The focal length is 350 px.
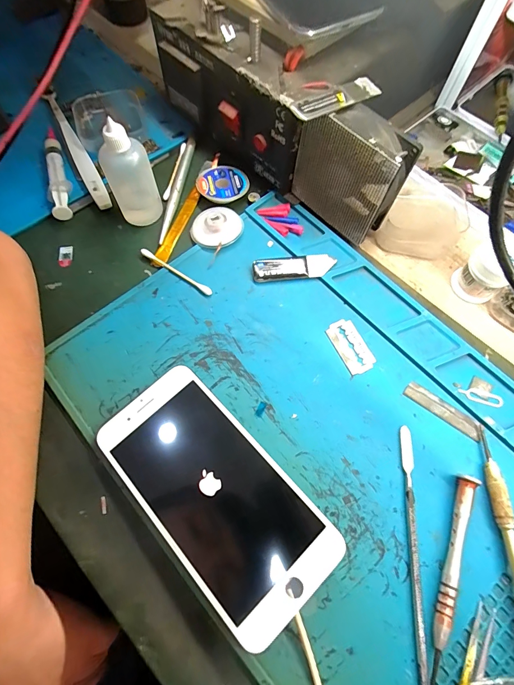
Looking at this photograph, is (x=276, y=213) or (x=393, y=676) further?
(x=276, y=213)

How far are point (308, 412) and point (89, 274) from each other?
20.7 cm

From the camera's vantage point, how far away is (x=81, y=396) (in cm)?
24.5

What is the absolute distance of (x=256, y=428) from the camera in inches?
9.43

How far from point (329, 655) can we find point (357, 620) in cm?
2.3

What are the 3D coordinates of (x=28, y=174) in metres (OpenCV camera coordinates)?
(-0.209, -0.154, 0.319)

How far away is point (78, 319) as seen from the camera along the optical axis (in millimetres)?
269

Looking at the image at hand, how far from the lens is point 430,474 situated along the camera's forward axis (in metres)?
0.23

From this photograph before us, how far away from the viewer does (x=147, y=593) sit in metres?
0.20

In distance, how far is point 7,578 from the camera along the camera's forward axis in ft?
0.61

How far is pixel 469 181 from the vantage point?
1.063ft

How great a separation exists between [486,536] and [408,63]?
1.239 feet

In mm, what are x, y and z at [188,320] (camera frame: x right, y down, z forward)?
(-53, -17, 270)

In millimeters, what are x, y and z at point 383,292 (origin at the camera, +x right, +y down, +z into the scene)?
(101, -40, 279)

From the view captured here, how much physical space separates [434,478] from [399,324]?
4.32 inches

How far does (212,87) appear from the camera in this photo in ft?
0.94

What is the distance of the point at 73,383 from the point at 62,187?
17.2 centimetres

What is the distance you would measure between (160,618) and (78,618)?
81mm

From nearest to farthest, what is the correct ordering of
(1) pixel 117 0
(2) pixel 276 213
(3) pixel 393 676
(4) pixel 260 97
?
(3) pixel 393 676 < (4) pixel 260 97 < (2) pixel 276 213 < (1) pixel 117 0

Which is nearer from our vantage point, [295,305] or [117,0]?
[295,305]

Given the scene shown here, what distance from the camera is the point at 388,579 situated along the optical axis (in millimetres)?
207

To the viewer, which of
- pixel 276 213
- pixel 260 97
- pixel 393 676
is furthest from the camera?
pixel 276 213

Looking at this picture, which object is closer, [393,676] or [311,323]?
[393,676]
